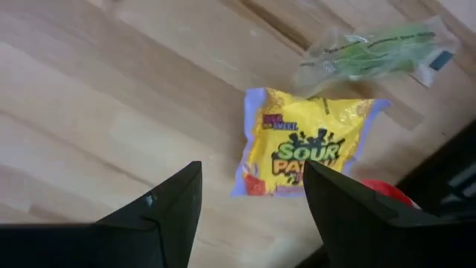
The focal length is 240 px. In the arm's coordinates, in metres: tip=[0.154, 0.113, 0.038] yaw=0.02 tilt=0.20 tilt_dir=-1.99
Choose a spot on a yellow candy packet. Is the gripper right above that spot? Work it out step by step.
Yellow candy packet: pixel (300, 129)
Where the gripper would land: (260, 141)
Gap right in the image ≈ 0.020 m
Gap up in the image ≈ 0.009 m
Image right, in the arm's axes = (cos(yaw), sin(yaw)) = (cos(0.02), sin(0.02)) = (1.000, 0.020)
Image up, in the arm's axes = (-sin(yaw), cos(yaw)) = (-0.020, 1.000)
Move = gap right × image right + gap up × image up = 0.020 × (1.000, 0.020) + 0.009 × (-0.020, 1.000) = (0.020, 0.009) m
Goal = tip + move = (0.154, 0.113) + (0.020, 0.009) = (0.174, 0.122) m
Distance to move = √(0.020² + 0.009²) = 0.022 m
Lined up (within 0.02 m)? 0.022 ≥ 0.02, so no
